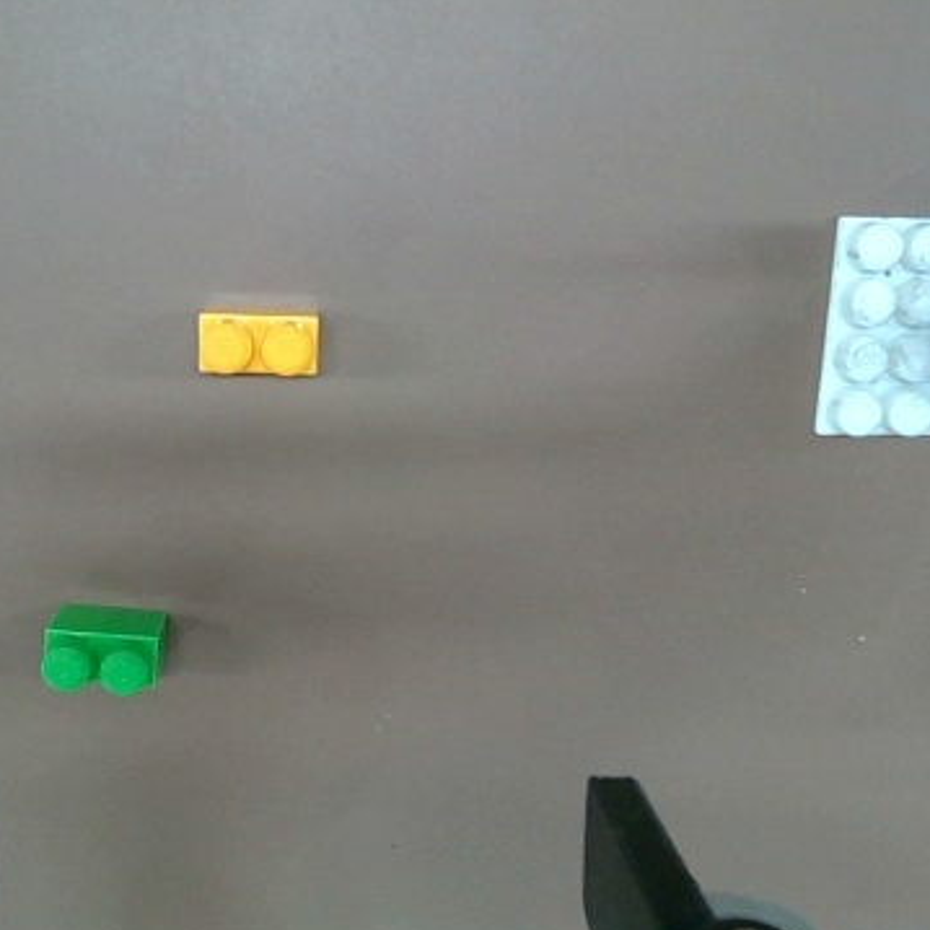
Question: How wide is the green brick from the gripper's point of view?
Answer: 6.5 centimeters

